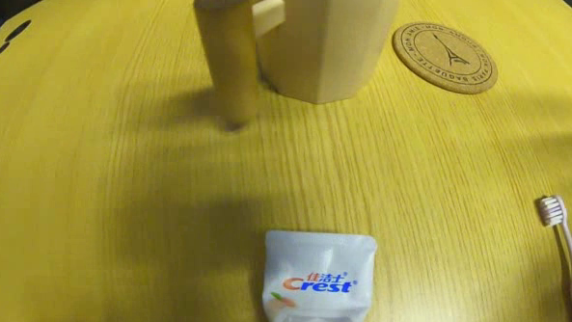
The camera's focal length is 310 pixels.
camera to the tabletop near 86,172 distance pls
Close to 179 mm.
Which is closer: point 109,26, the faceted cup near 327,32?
The faceted cup near 327,32 is the nearer one.
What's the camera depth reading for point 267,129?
Point 267,129 sits about 187 mm away.
